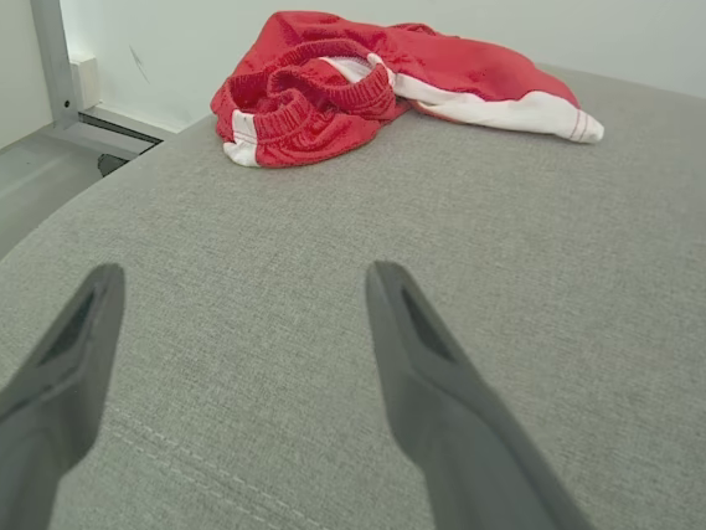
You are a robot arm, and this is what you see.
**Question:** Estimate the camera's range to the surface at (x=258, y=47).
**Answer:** 17.3 inches

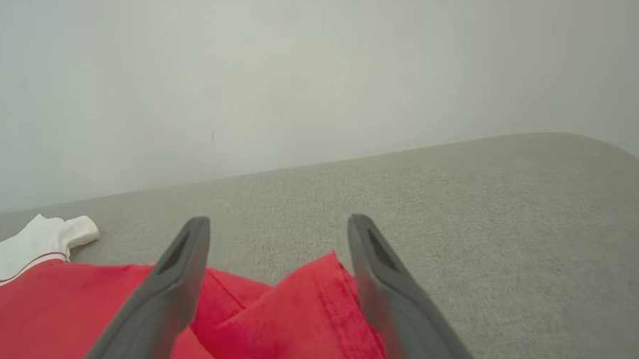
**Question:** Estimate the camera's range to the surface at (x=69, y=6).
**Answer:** 18.0 inches

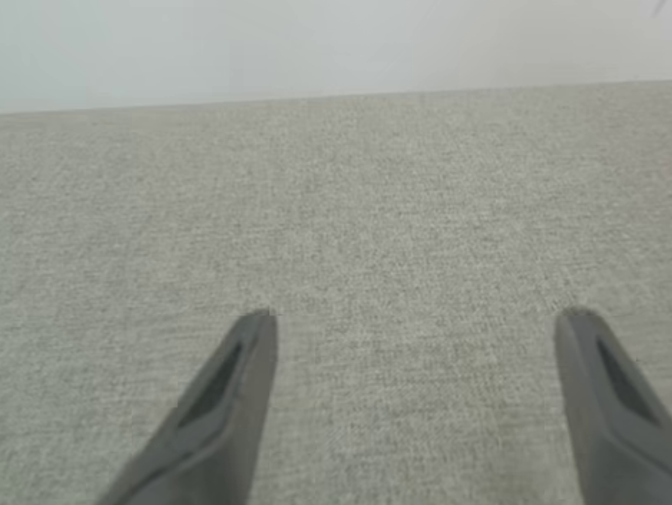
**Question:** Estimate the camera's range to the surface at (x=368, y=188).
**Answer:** 8.9 inches

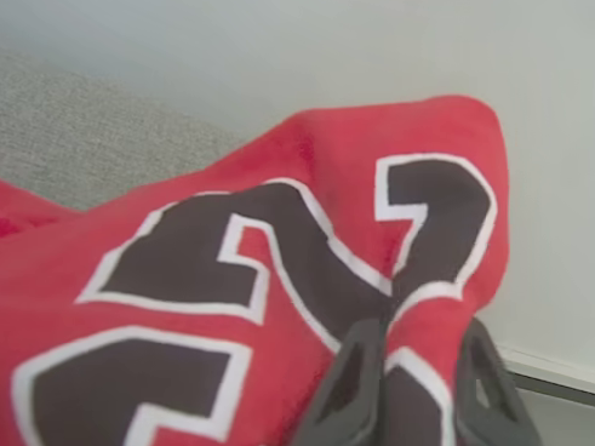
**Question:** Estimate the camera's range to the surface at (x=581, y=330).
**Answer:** 20.1 inches

